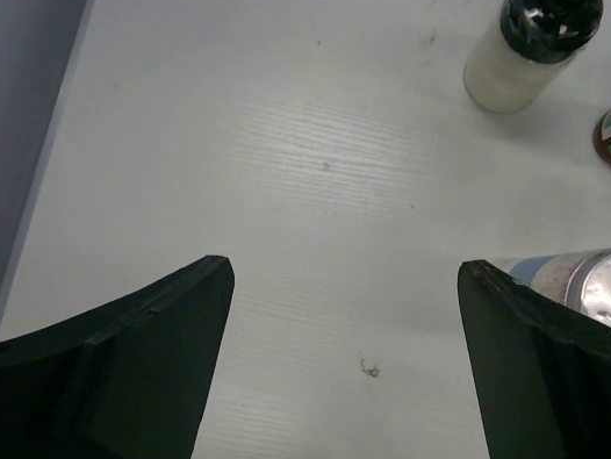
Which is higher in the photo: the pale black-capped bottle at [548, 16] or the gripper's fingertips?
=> the pale black-capped bottle at [548, 16]
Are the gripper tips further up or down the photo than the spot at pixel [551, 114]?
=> down
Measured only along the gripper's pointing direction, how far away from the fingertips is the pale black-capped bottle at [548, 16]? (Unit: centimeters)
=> 17.5cm
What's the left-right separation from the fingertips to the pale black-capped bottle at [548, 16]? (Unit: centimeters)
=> 11.5cm right
